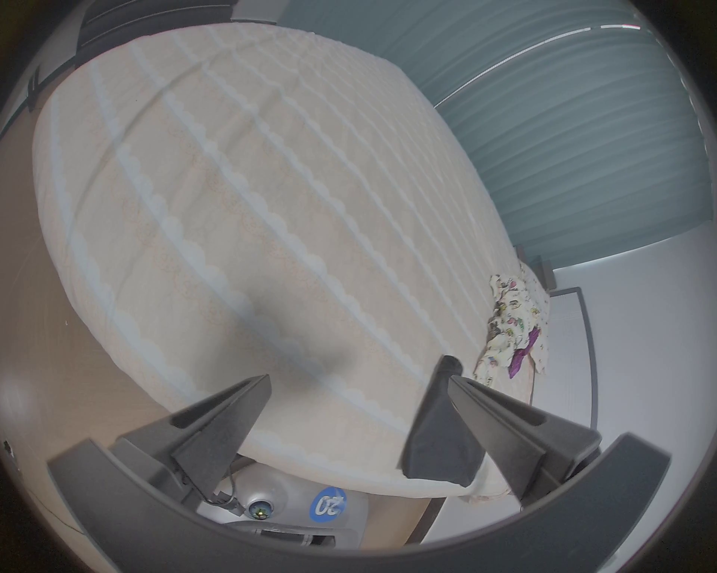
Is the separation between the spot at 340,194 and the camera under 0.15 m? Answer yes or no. no
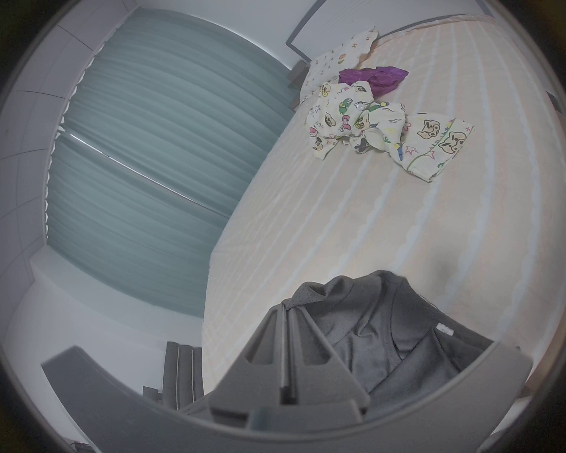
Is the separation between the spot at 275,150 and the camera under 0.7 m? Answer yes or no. no
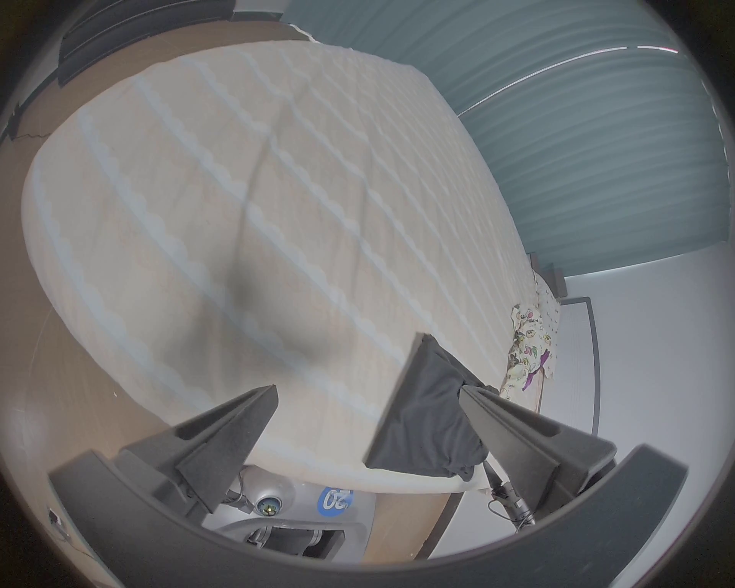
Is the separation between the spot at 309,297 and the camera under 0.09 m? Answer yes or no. no
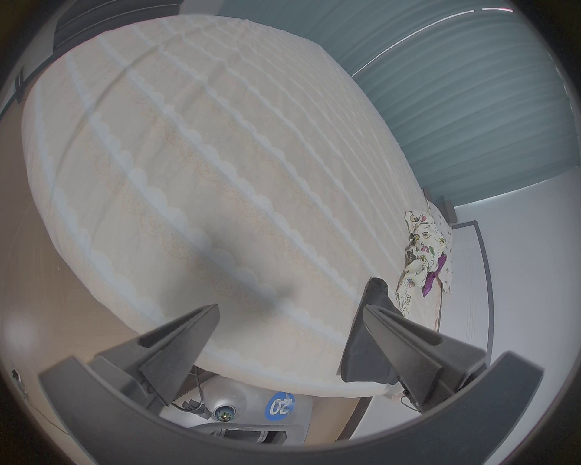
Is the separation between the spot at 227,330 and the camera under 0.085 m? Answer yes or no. no
